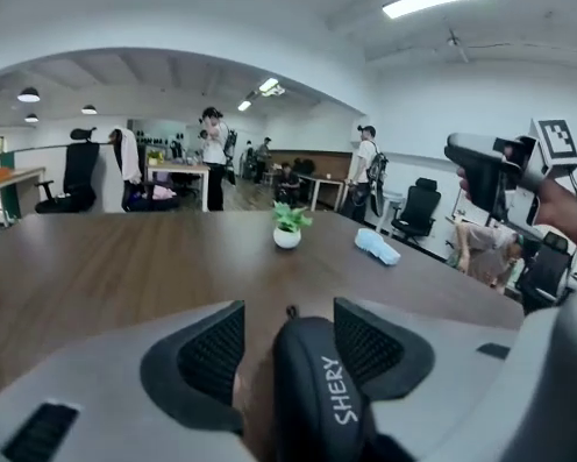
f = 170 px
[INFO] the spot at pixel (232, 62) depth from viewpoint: 153.8 cm.
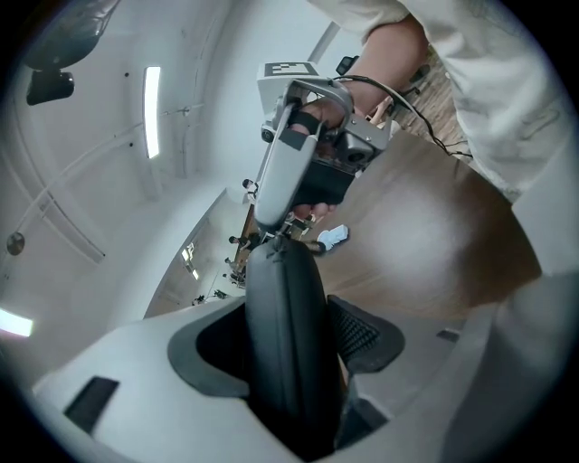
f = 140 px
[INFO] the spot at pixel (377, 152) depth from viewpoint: 11.1 cm.
